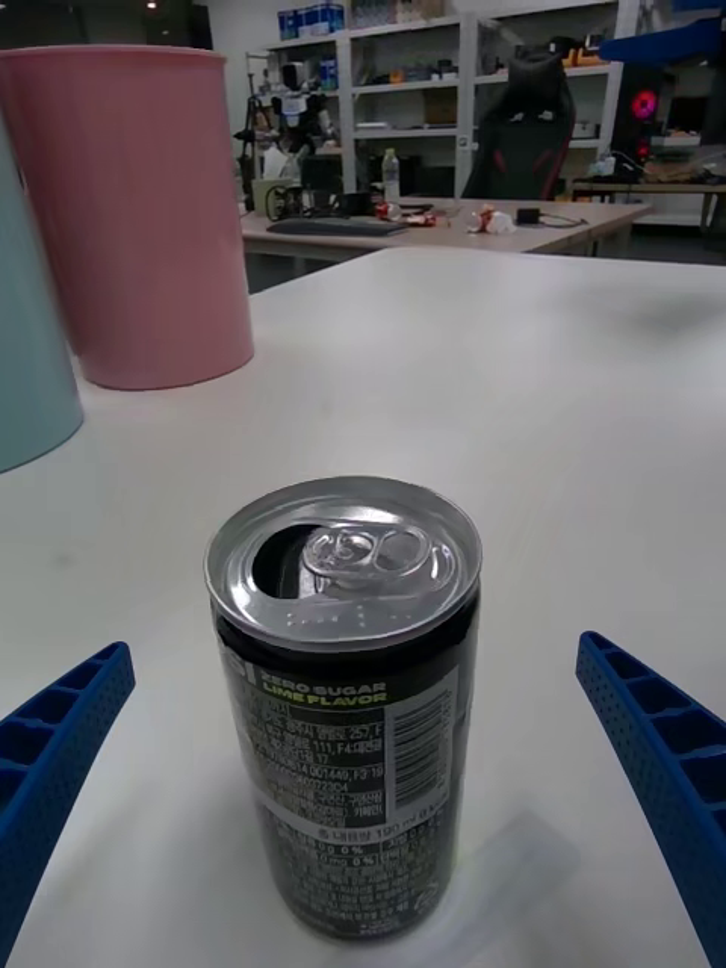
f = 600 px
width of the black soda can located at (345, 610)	46 mm.
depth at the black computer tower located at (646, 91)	3052 mm.
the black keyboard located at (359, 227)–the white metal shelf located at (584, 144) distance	5109 mm.
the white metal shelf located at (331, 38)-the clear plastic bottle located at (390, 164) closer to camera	The clear plastic bottle.
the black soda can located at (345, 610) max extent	110 mm.
